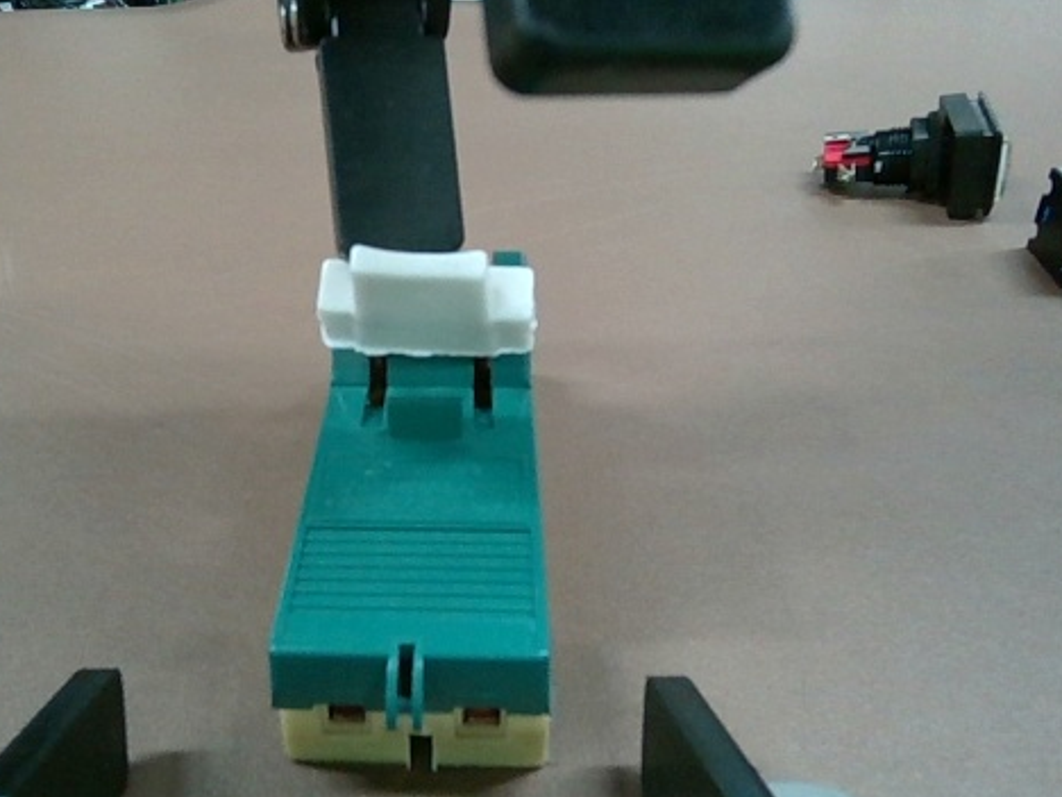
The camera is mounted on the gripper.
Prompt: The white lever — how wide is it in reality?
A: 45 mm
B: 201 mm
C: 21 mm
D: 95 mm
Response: C

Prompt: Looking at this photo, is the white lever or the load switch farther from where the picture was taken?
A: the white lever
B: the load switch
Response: A

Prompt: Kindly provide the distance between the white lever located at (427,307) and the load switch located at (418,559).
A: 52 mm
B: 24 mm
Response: A

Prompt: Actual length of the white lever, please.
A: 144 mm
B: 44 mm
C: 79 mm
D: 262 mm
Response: B

